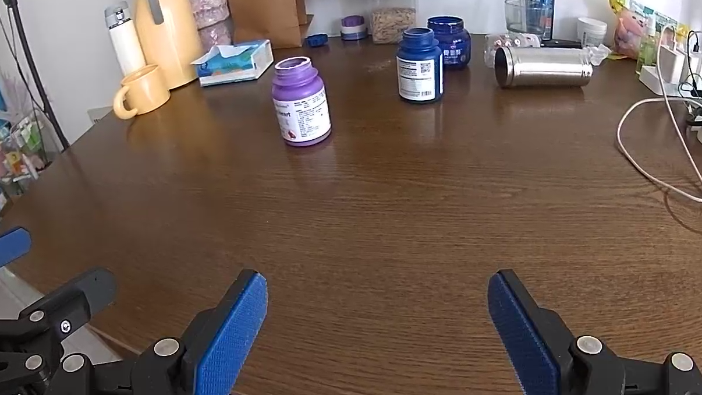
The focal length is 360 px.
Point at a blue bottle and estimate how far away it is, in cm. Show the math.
Position in the image: (420, 82)
Opposite edges: (397, 65), (442, 64)
Apparent size = √((442 − 397)² + (65 − 64)²) = 45 px
Actual size ≈ 6.1 cm
Distance from the camera = focal length × actual size / apparent size = 360 × 6.1 / 45 = 48.8 cm
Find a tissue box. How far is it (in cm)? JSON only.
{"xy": [226, 64], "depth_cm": 61.2}
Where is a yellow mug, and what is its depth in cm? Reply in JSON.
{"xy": [145, 92], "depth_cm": 57.9}
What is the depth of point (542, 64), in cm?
47.5
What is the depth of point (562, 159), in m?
0.365
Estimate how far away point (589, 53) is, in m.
0.601
